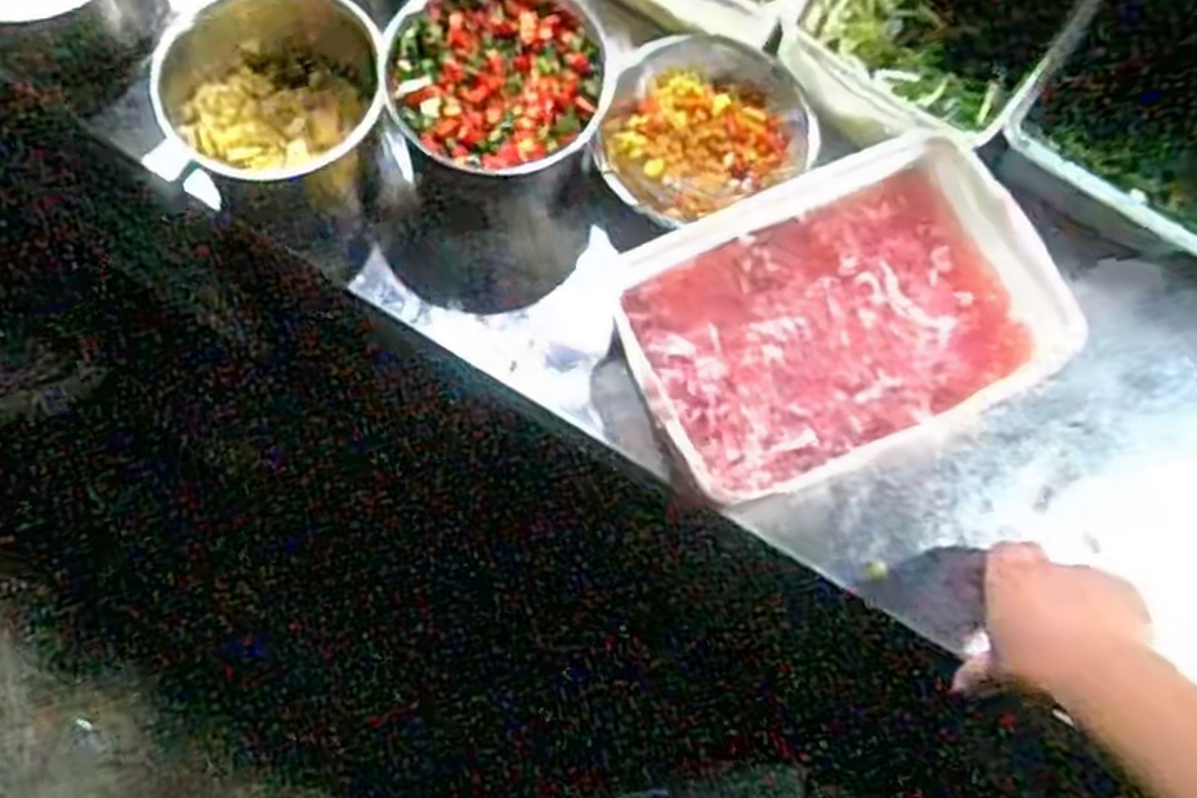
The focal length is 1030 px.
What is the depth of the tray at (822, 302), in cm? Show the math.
Edges: (645, 406), (1033, 226)
Real size ≈ 30.9 cm
Size in the image = √((1033 − 645)² + (406 − 226)²) = 428 px
Distance from the camera = focal length × real size / size in the image = 1030 × 30.9 / 428 = 74.4 cm
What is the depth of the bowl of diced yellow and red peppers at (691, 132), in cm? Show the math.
Edges: (594, 166), (793, 80)
Real size ≈ 17.0 cm
Size in the image = √((793 − 594)² + (166 − 80)²) = 217 px
Distance from the camera = focal length × real size / size in the image = 1030 × 17.0 / 217 = 80.7 cm
